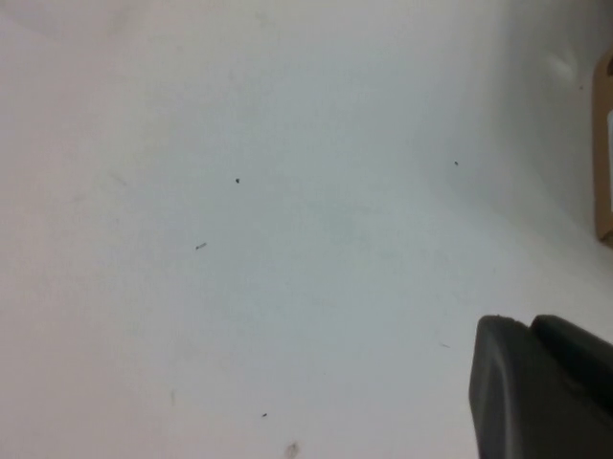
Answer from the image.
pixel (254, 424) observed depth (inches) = 11
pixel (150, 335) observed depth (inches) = 11
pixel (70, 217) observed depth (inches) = 12
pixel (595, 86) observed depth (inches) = 21
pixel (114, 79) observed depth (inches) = 14
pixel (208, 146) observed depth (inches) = 14
